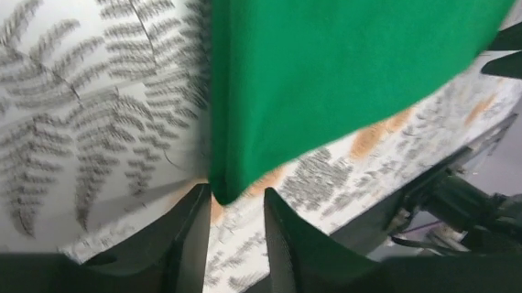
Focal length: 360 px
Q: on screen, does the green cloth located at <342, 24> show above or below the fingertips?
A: In the camera image, the green cloth located at <342, 24> is above the fingertips.
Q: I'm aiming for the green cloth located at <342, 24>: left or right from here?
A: In the photo, the green cloth located at <342, 24> is found to the right of the gripper.
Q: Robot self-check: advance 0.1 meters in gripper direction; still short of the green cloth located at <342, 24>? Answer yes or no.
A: No.
